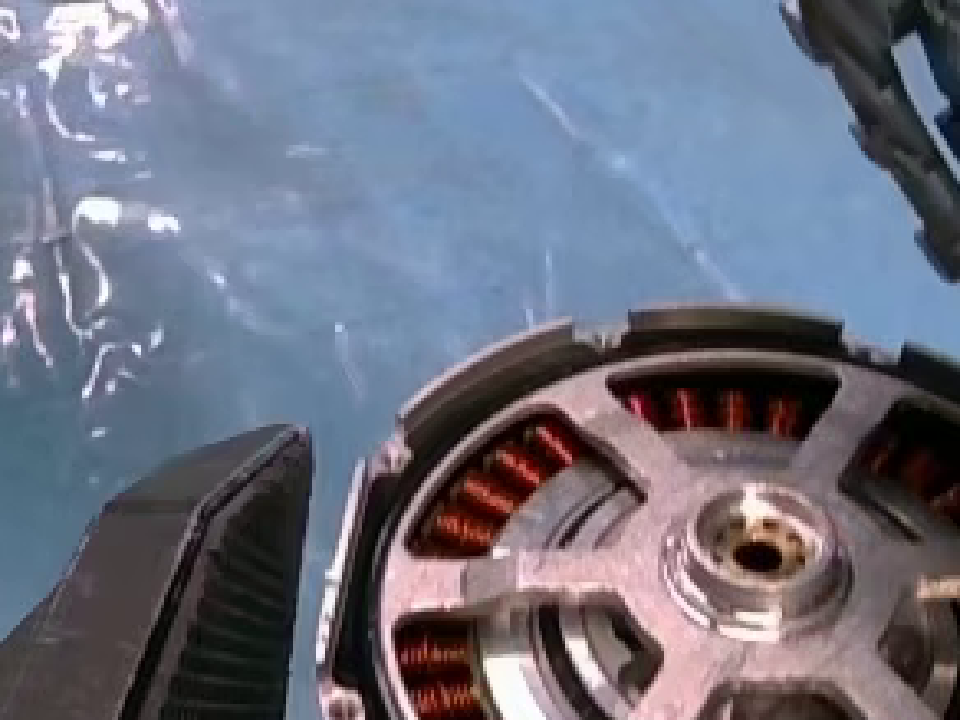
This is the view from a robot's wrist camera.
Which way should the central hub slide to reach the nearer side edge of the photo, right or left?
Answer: Right.
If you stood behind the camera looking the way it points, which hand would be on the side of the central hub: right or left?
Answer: Right.
